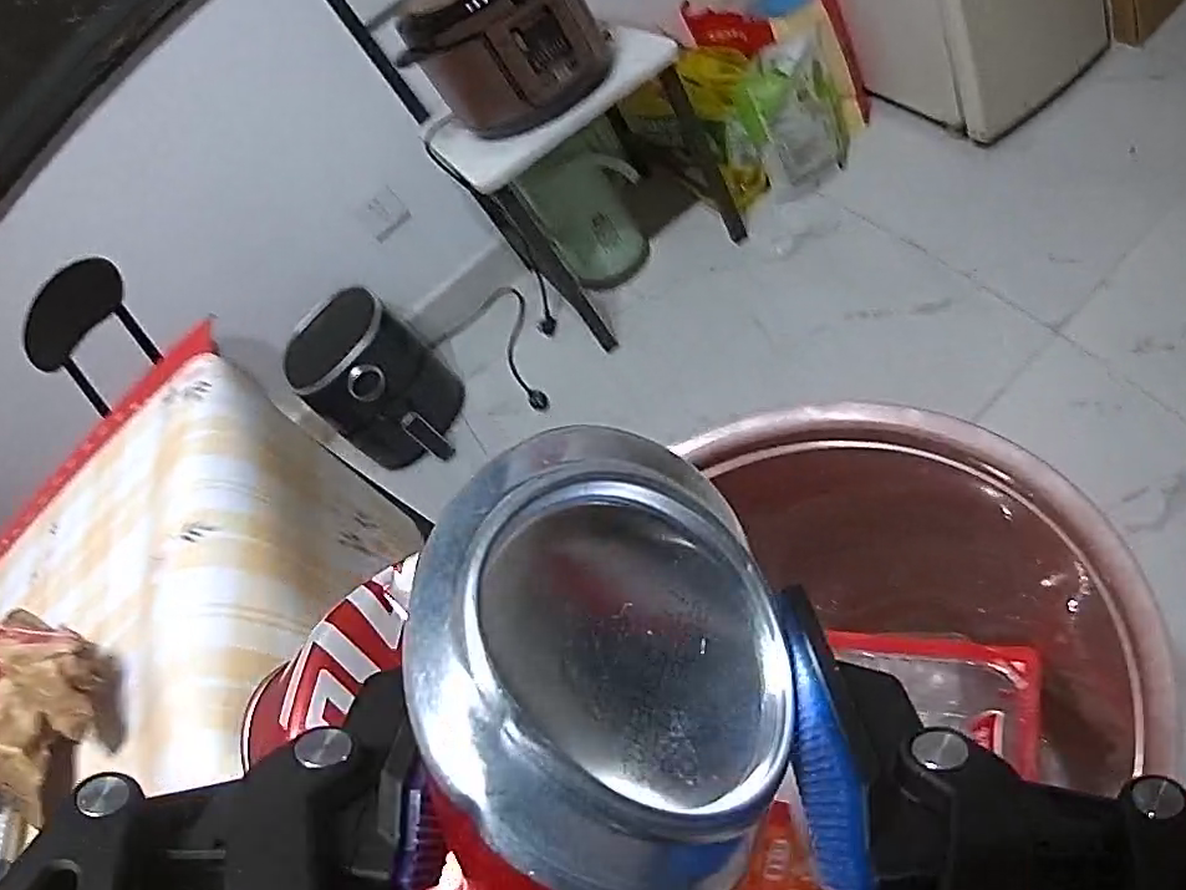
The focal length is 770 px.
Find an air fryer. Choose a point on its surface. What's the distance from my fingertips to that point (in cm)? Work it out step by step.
Where the fingertips would meet: pixel (631, 619), depth ≈ 12.9 cm
Air fryer: pixel (370, 377), depth ≈ 130.9 cm
Forward = object depth - fingertip depth = 130.9 - 12.9 = 118.0 cm
Right of the fingertips ≈ -45.2 cm
Down from the fingertips ≈ -9.0 cm
Total distance = sqrt(forward^2 + right^2 + down^2) = sqrt(118.0^2 + (-45.2)^2 + (-9.0)^2) = 126.7 cm
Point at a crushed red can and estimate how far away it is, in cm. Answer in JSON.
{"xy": [606, 664], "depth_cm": 8.8}
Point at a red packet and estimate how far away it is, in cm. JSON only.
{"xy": [955, 676], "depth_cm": 31.6}
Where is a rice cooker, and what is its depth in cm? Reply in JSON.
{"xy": [507, 41], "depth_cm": 97.0}
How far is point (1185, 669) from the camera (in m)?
0.68
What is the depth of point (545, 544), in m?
0.09
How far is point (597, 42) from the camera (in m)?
1.07
